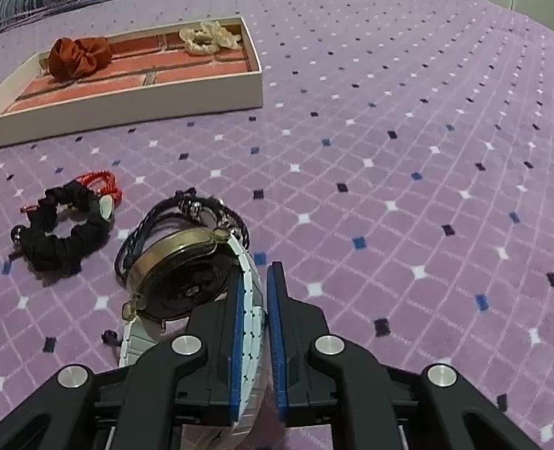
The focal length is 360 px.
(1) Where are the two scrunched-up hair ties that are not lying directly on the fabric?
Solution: In the shallow box
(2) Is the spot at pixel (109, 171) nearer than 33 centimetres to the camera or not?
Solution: yes
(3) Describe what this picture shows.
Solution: A dark gripper reaches towards a clear, curved object with a brownish round part on a patterned cloth, with dark and red bands nearby and a shallow box holding two scrunched fabric pieces behind.
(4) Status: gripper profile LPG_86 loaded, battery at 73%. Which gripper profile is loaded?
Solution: LPG_86
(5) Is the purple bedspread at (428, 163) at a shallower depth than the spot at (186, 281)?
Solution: no
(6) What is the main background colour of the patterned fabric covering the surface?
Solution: Purple
